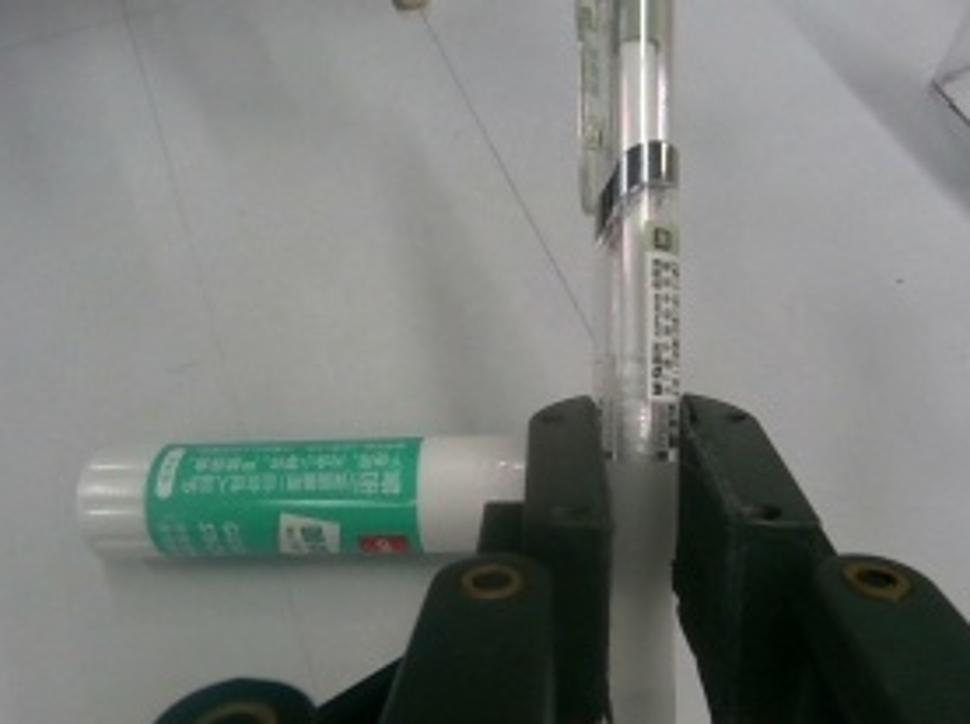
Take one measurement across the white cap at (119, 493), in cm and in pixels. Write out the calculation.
Real size ≈ 2.3 cm
Opposite edges: (119, 449), (119, 557)
Size in the image = 557 − 449 = 108 px
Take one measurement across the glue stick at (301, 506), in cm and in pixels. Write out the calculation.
Real size ≈ 2.4 cm
Opposite edges: (300, 440), (302, 552)
Size in the image = √((302 − 300)² + (552 − 440)²) = 112 px
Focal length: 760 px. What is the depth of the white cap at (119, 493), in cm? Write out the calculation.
Distance = focal length × real size / size in the image = 760 × 2.3 / 108 = 16.2 cm
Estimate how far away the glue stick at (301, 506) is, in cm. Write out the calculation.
Distance = focal length × real size / size in the image = 760 × 2.4 / 112 = 16.3 cm
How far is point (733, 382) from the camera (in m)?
0.197
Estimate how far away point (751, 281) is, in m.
0.211
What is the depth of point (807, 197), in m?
0.225
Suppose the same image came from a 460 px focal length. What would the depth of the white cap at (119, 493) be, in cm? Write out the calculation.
Distance = focal length × real size / size in the image = 460 × 2.3 / 108 = 9.8 cm
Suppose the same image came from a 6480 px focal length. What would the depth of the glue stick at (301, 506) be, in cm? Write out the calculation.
Distance = focal length × real size / size in the image = 6480 × 2.4 / 112 = 138.9 cm
